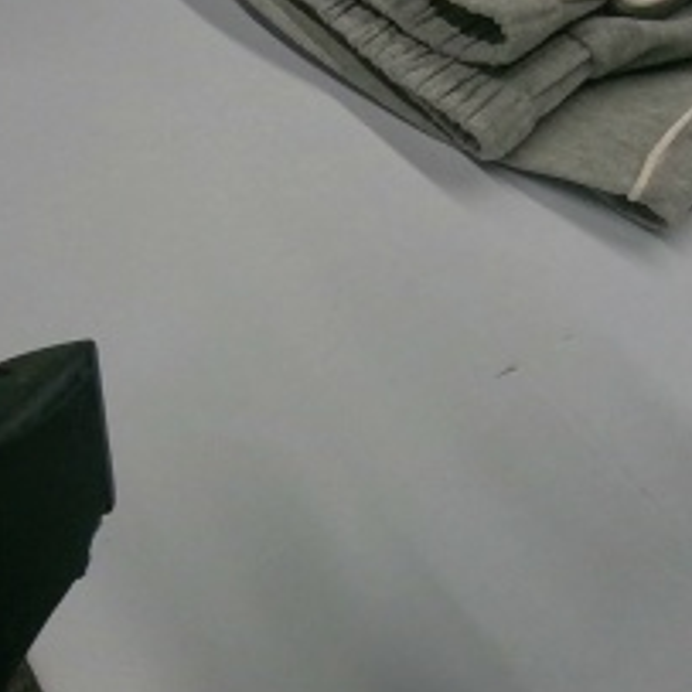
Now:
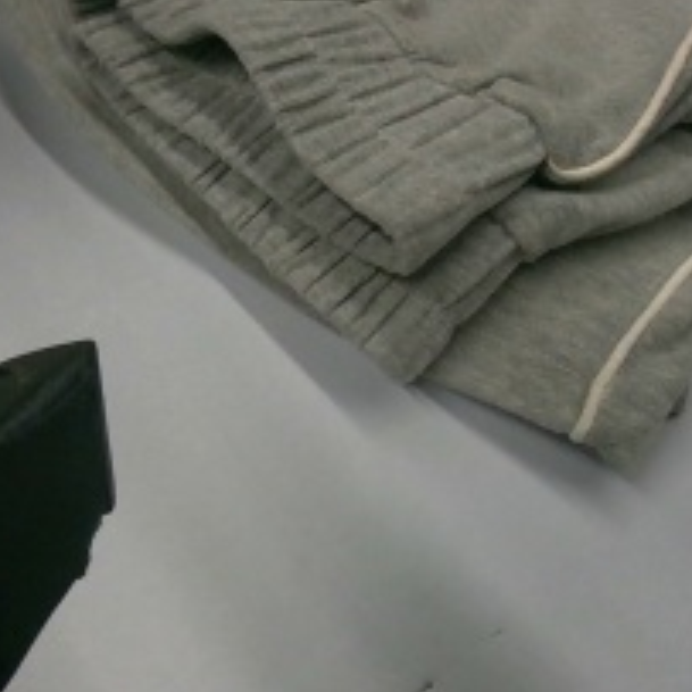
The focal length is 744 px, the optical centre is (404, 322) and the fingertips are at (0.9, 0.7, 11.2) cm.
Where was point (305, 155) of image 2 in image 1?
out of view
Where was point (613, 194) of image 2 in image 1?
[668, 22]
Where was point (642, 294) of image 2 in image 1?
[686, 102]
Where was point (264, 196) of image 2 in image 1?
[386, 20]
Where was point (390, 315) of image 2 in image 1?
[488, 101]
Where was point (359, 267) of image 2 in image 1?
[464, 69]
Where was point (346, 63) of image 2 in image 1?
out of view
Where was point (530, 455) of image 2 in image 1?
[590, 224]
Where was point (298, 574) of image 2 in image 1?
[404, 291]
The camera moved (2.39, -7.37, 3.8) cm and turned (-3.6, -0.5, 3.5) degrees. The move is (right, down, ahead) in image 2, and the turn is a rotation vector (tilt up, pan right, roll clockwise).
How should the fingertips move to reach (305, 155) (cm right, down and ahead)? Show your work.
Same point in image 1: out of view, so can't triangulate
Estimated depth: about 16.3 cm
Right of the camera = (x - centre x) * depth / focal length = (305 - 404) * 16.3 / 744 = -2.2 cm
Down from the camera = (y - centre y) * depth / focal length = (155 - 322) * 16.3 / 744 = -3.7 cm
From the fingertips = (right, down, depth) - fingertips = (-2.2, -3.7, 16.3) - (0.9, 0.7, 11.2) = (-3.1, -4.4, 5.1) cm
Between the fingers? no
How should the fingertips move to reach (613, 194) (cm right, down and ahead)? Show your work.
Same point in image 1: (668, 22)
Lens distortion: small
Without the rotation = (668, 22) rotated by (3.6, 0.5, -3.5) degrees = (662, -51)
Disparity in y = -51 - 194 = -245 px
Pixels from centre = -51 - 322 = -373 px
Depth = (focal length * move down - pixels from centre * move ahead) / disparity = (744 * (-7.37) - (-373) * 3.8) / (-245) = (-5483.28 - (-1417.4)) / (-245) = -4065.88 / (-245) = 16.6 cm
Right of the camera = (x - centre x) * depth / focal length = (613 - 404) * 16.6 / 744 = 4.7 cm
Down from the camera = (y - centre y) * depth / focal length = (194 - 322) * 16.6 / 744 = -2.9 cm
From the fingertips = (right, down, depth) - fingertips = (4.7, -2.9, 16.6) - (0.9, 0.7, 11.2) = (3.8, -3.6, 5.4) cm
Between the fingers? no
